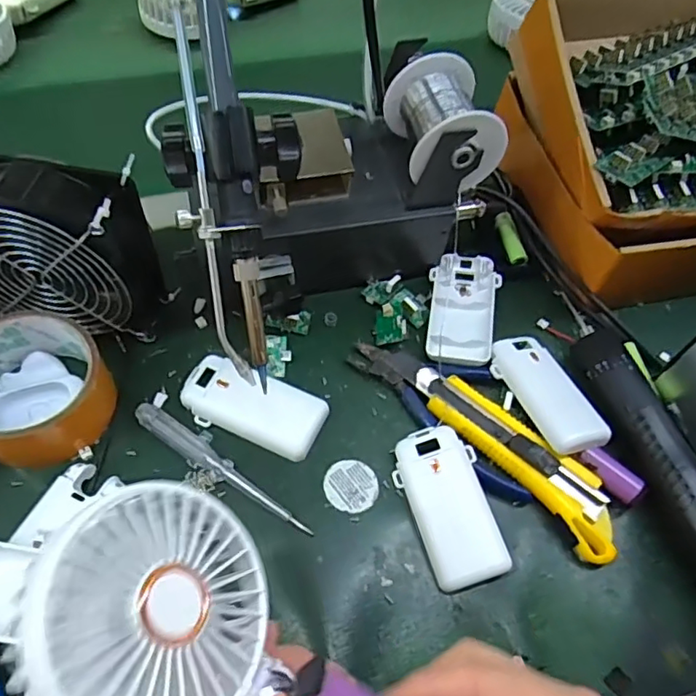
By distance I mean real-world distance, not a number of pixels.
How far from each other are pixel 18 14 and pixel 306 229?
17.59 inches

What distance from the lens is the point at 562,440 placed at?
1.195 ft

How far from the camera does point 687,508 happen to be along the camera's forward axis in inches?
13.72

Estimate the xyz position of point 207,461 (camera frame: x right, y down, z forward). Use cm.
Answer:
(-8.7, 7.0, 36.1)

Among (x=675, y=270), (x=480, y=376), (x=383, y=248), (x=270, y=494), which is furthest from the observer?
(x=675, y=270)

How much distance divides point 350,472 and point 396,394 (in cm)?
6.4

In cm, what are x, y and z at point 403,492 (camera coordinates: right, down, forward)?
(3.5, 9.1, 36.6)

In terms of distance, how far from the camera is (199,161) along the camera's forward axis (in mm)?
263

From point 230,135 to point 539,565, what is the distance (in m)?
0.294

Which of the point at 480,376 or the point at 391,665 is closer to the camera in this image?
the point at 391,665

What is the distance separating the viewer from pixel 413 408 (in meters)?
0.391

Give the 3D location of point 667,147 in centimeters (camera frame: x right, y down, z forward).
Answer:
(22.6, -14.2, 41.4)

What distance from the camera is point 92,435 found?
0.373 metres

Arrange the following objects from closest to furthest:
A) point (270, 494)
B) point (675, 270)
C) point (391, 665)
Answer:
point (391, 665) → point (270, 494) → point (675, 270)

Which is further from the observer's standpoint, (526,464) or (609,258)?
(609,258)

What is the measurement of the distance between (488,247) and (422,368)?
0.457 ft

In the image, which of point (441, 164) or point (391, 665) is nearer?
point (391, 665)

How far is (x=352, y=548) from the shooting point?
13.60 inches

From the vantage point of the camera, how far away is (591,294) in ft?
1.408

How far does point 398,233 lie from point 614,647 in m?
0.305

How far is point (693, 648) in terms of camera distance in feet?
1.090

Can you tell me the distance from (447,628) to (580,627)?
0.251ft

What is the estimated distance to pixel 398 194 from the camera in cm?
40.2
